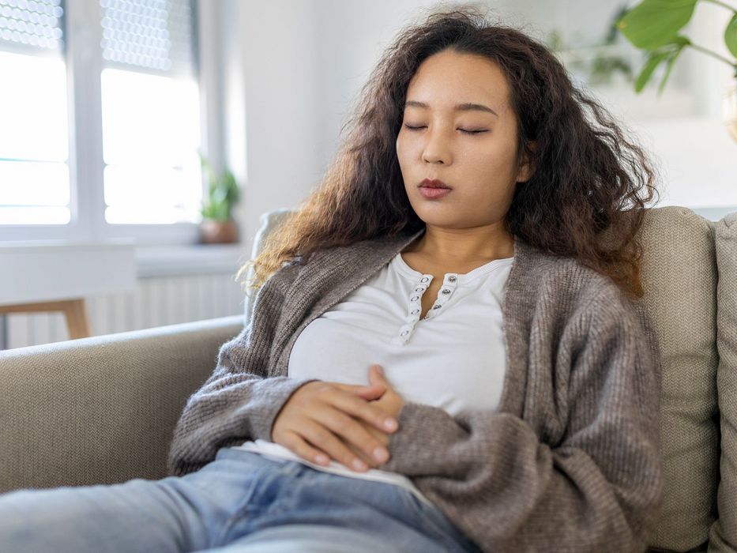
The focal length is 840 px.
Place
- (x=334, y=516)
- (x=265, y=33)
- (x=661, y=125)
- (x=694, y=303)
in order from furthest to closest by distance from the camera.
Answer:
(x=265, y=33)
(x=661, y=125)
(x=694, y=303)
(x=334, y=516)

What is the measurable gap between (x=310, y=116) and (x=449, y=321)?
2.74 metres

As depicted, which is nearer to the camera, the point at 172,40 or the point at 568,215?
the point at 568,215

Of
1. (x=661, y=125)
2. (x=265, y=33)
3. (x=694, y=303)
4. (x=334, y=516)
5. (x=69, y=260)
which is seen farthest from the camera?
(x=265, y=33)

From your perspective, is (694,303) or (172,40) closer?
(694,303)

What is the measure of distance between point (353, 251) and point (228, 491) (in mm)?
469

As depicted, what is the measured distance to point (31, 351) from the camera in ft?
3.86

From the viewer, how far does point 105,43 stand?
3.03m

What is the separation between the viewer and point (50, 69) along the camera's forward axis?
286 centimetres

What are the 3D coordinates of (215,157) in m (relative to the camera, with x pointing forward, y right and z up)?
(3.47, -0.64, 0.49)

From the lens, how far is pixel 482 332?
106cm

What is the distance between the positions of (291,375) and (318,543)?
14.0 inches

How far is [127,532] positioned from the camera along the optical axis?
2.86 ft

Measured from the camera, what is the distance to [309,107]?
3696 mm

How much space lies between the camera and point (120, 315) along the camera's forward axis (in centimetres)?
293

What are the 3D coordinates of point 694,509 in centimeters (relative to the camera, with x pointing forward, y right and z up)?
(110, 43, -31)

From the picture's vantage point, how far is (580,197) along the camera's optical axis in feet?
4.01

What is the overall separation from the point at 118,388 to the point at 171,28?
2409mm

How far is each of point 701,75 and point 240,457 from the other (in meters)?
2.41

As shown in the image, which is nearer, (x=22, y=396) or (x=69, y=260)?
(x=22, y=396)

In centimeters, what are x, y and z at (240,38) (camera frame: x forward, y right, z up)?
(337, -52, 96)

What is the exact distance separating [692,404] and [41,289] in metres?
1.57

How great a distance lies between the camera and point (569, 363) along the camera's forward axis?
1.01 m
